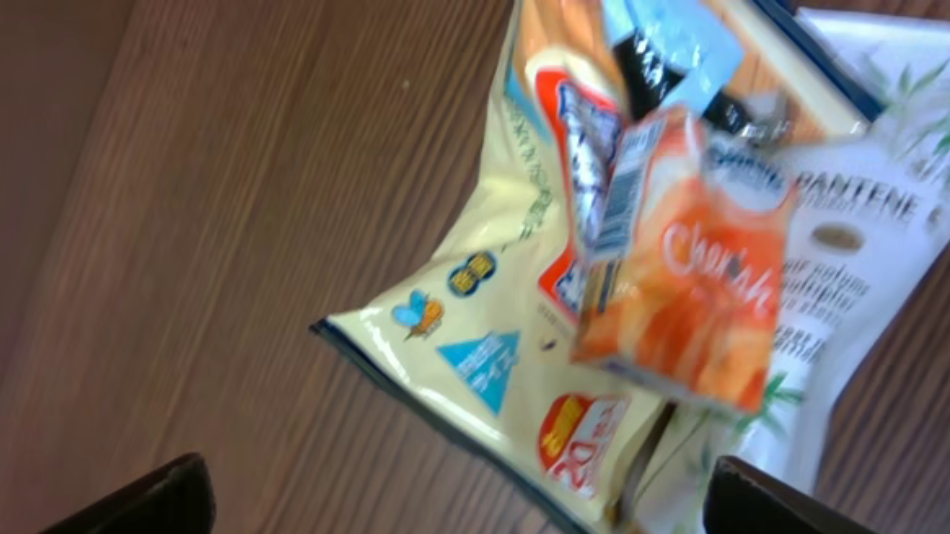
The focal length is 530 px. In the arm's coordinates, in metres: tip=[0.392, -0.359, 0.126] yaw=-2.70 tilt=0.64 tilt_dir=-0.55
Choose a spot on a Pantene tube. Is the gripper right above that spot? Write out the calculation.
Pantene tube: at (890, 184)
Where the gripper would land: (555, 419)
Offset right in the image ≈ 0.096 m
Offset up in the image ≈ 0.071 m
Image right, in the arm's axes = (cos(yaw), sin(yaw)) = (cos(-2.70), sin(-2.70)) = (-0.904, -0.427)
Image up, in the arm's axes = (-sin(yaw), cos(yaw)) = (0.427, -0.904)
Move = offset right × image right + offset up × image up = 0.096 × (-0.904, -0.427) + 0.071 × (0.427, -0.904) = (-0.056, -0.105) m
Goal = tip + move = (0.392, -0.359) + (-0.056, -0.105) = (0.336, -0.464) m
Length of the move = √((-0.056)² + (-0.105)²) = 0.119 m
Lined up (within 0.02 m)? 0.119 ≥ 0.02, so no
